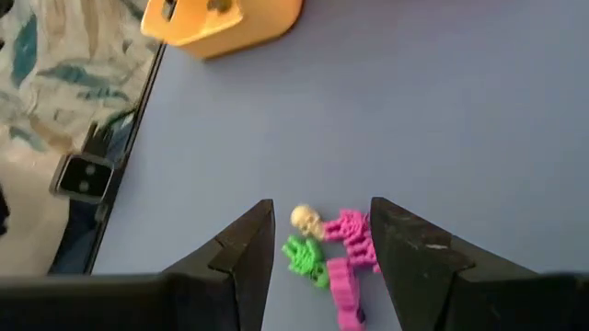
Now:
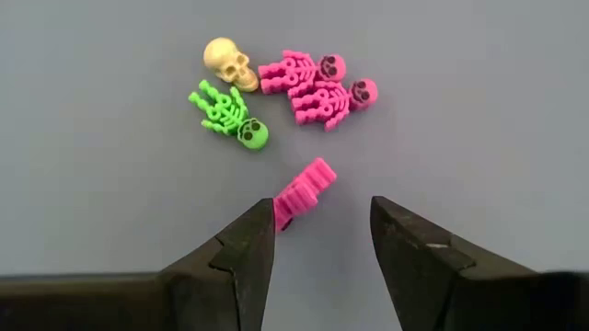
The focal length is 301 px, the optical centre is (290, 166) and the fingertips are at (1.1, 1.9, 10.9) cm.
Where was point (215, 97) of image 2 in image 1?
[297, 248]
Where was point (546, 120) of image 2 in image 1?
out of view
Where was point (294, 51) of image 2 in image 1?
[347, 209]
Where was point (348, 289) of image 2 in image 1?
out of view
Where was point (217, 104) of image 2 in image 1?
[297, 252]
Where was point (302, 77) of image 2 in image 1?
[352, 230]
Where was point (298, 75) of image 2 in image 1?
[349, 229]
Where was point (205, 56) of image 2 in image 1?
[291, 219]
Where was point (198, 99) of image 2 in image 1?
[287, 250]
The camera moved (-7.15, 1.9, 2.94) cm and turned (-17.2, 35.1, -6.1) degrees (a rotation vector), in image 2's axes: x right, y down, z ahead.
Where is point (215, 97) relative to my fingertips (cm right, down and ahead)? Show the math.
In image 1: (297, 248)
Lens distortion: small
With the camera's turn undone = (297, 248) rotated by (17.2, -35.1, 6.1) degrees = (86, 149)
Disparity in x = 86 - 215 = -129 px
Pixels from centre = 86 - 290 = -204 px
Depth = (focal length * move right - pixels from centre * move ahead) / disparity = (301 * (-7.15) - (-204) * 2.94) / (-129) = (-2152.15 - (-599.76)) / (-129) = -1552.39 / (-129) = 12.0 cm
Right of the camera = (x - centre x) * depth / focal length = (215 - 290) * 12.0 / 301 = -3.0 cm
Down from the camera = (y - centre y) * depth / focal length = (97 - 166) * 12.0 / 301 = -2.8 cm
Offset = (right, down, depth) - fingertips = (-3.0, -2.8, 12.0) - (1.1, 1.9, 10.9) = (-4.1, -4.7, 1.1) cm
Between the fingers? no
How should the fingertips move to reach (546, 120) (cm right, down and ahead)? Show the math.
In image 1: out of view, so can't triangulate
Estimated depth: about 13.3 cm
Right of the camera: about 11.5 cm
Down from the camera: about -2.0 cm
Offset = (right, down, depth) - fingertips = (11.5, -2.0, 13.3) - (1.1, 1.9, 10.9) = (10.4, -3.9, 2.4) cm
Between the fingers? no
